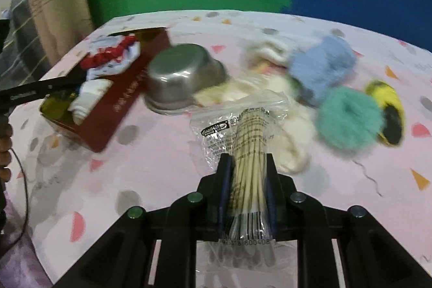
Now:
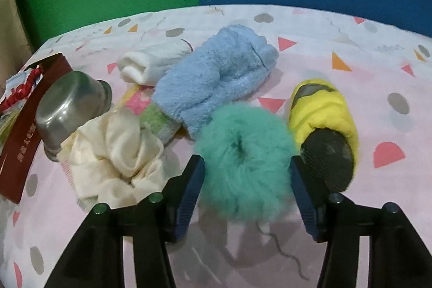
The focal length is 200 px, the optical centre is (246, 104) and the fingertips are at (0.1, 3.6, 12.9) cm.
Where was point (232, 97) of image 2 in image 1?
[332, 82]
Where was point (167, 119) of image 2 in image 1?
[297, 88]
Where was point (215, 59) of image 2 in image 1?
[327, 56]
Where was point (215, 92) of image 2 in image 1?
[326, 76]
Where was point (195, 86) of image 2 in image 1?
[320, 70]
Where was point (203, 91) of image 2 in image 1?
[323, 74]
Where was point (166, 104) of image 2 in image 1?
[302, 77]
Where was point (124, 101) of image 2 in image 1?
[258, 72]
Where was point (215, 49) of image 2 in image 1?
[327, 49]
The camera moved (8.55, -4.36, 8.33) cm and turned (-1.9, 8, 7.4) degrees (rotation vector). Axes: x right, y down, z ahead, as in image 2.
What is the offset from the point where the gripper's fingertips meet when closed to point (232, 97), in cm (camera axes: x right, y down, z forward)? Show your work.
Match in image 1: (332, 82)
Lens distortion: too large to triangulate
Estimated depth ≈ 16.8 cm
Right of the camera = (x − centre x) × depth ÷ focal length = (232 − 246) × 16.8 ÷ 200 = -1.2 cm
Down from the camera = (y − centre y) × depth ÷ focal length = (97 − 104) × 16.8 ÷ 200 = -0.6 cm
From the fingertips = (right, down, depth) − fingertips = (-1.2, -0.6, 16.8) − (0.1, 3.6, 12.9) = (-1.3, -4.2, 3.9) cm
Between the fingers? no
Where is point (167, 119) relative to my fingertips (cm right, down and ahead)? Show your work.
Match in image 1: (297, 88)
Lens distortion: small
Without the rotation = (297, 88) rotated by (1.9, -8, -7.4) degrees = (265, 77)
Shift in x = 265 − 167 = 98 px
Pixels from centre = 265 − 246 = 19 px
Depth = (focal length × move right − pixels from centre × move ahead) ÷ shift = (200 × 8.55 − 19 × 8.33) ÷ 98 = (1710 − 158.27) ÷ 98 = 1551.73 ÷ 98 = 15.8 cm
Right of the camera ≈ -6.6 cm
Down from the camera ≈ 1.2 cm
From the fingertips = (right, down, depth) − fingertips = (-6.6, 1.2, 15.8) − (0.1, 3.6, 12.9) = (-6.7, -2.4, 2.9) cm
Between the fingers? no
